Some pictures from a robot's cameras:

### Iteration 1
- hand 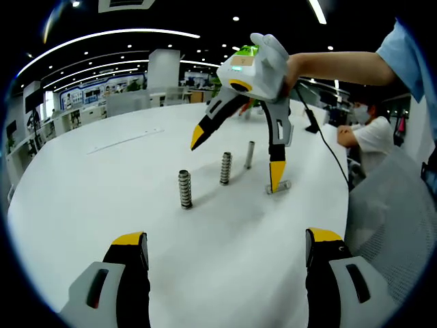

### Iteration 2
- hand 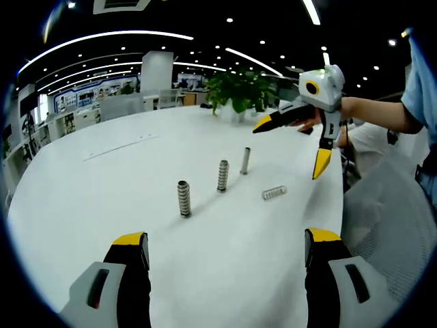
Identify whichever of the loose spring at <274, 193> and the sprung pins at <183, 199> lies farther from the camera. The loose spring.
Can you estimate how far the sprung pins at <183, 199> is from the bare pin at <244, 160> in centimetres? Approx. 16 cm.
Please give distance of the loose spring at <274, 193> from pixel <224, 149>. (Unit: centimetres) Approx. 22 cm.
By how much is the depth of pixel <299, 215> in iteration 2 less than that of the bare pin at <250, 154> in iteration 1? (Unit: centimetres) 8 cm.
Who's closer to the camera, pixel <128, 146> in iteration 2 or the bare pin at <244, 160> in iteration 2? The bare pin at <244, 160> in iteration 2.
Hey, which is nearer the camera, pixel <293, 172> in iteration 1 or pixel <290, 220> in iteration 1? Pixel <290, 220> in iteration 1.
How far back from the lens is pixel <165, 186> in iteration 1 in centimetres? Approx. 23 cm.
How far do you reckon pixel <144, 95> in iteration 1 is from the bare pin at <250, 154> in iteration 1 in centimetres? Approx. 132 cm.
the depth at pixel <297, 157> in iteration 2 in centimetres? Approx. 43 cm.
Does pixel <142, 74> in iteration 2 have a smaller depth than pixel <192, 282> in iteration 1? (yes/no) No.
